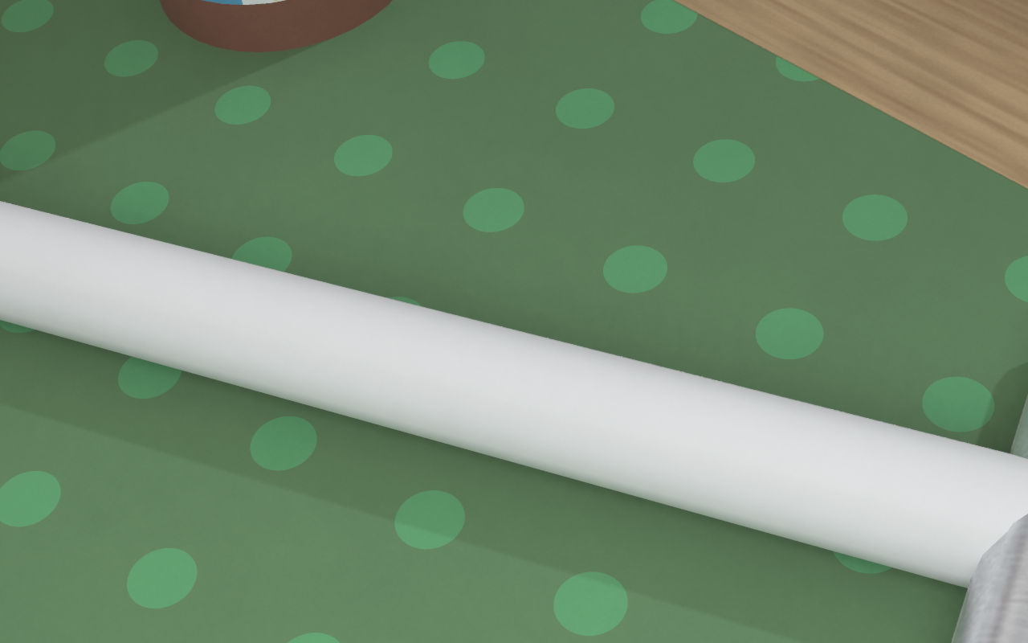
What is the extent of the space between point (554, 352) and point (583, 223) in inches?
2.46

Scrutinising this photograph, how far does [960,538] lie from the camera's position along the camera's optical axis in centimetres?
30.9

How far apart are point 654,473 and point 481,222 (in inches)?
3.65

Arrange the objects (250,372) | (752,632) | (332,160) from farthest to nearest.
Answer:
(332,160) > (250,372) > (752,632)

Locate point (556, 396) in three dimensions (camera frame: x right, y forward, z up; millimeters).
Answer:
(8, 334, -14)

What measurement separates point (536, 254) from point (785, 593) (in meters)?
0.10

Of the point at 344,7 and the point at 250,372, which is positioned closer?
the point at 250,372

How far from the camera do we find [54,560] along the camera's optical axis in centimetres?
35.3

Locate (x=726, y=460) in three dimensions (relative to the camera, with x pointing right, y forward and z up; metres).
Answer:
(0.038, 0.323, -0.025)

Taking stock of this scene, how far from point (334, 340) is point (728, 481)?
0.08 metres

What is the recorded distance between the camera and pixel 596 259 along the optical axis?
389 mm

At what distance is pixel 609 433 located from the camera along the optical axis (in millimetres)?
330

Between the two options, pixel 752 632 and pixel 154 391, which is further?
pixel 154 391

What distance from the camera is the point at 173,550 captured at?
0.35 m

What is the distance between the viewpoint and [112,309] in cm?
36.7

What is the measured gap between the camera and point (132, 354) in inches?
14.75

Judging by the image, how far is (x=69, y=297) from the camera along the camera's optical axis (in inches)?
14.61

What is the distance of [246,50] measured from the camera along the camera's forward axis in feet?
1.47

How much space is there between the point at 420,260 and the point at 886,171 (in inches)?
4.06

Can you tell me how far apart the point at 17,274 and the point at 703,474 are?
150 mm

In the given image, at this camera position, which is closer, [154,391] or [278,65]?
[154,391]

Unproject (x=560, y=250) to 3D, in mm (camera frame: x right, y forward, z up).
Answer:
(10, 392, 15)

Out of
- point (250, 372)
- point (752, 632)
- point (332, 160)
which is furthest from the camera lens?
point (332, 160)
